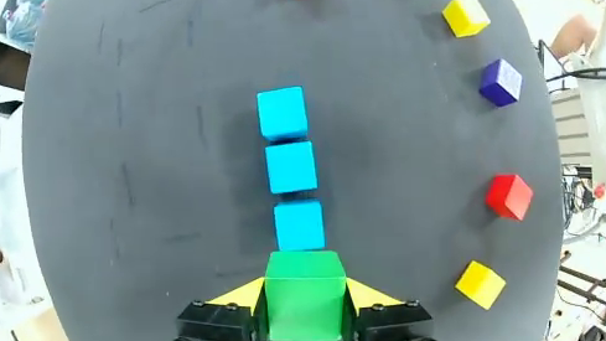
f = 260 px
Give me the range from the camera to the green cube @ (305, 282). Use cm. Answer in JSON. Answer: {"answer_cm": 9.3}
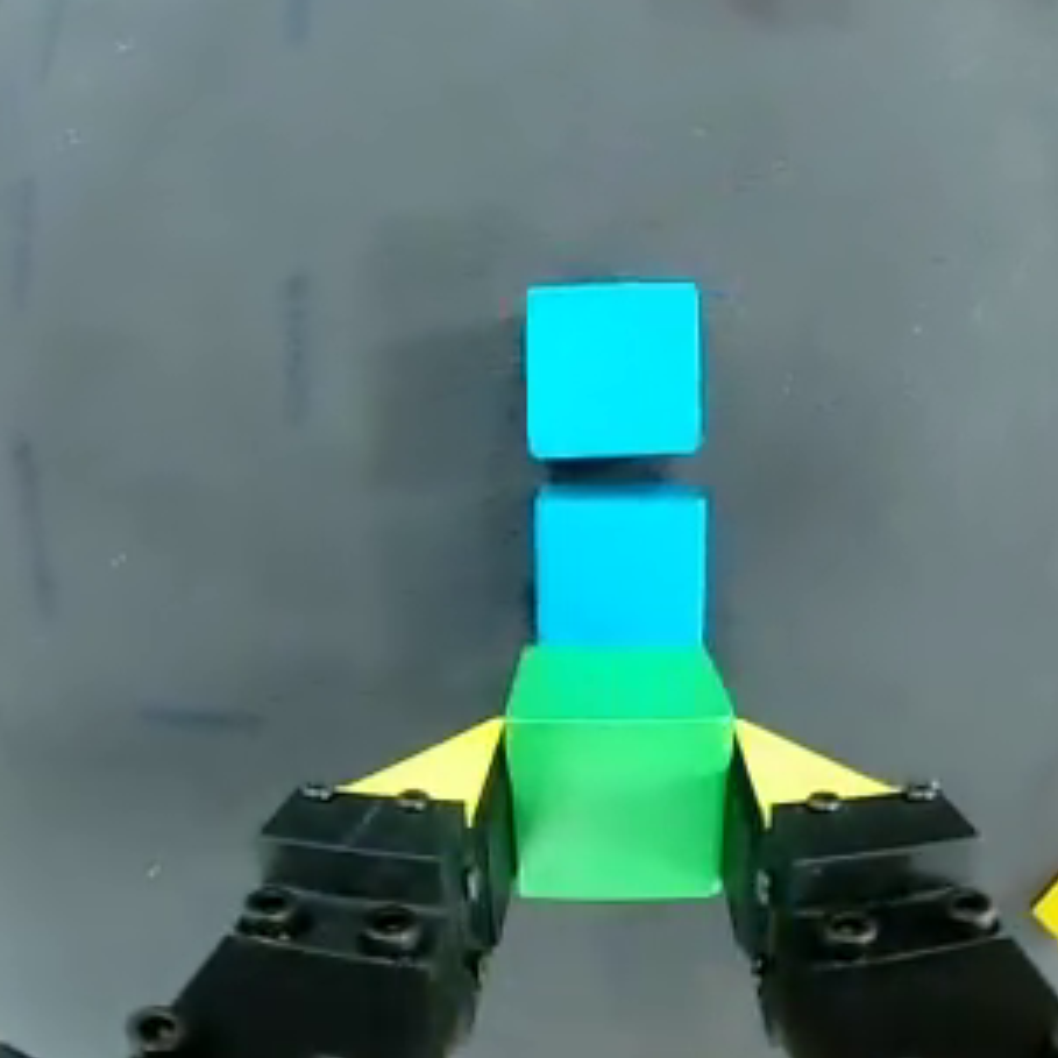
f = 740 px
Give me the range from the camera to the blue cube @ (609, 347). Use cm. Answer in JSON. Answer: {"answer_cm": 12.6}
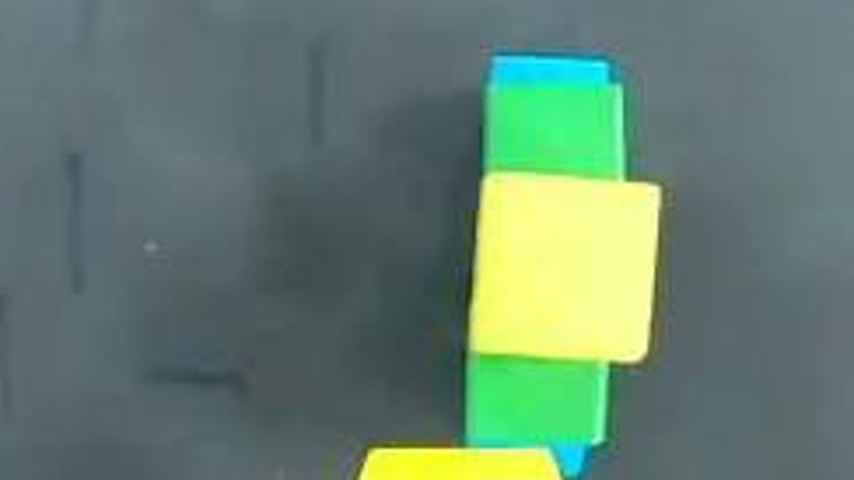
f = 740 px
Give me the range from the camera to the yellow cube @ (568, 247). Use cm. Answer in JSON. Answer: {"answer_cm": 12.6}
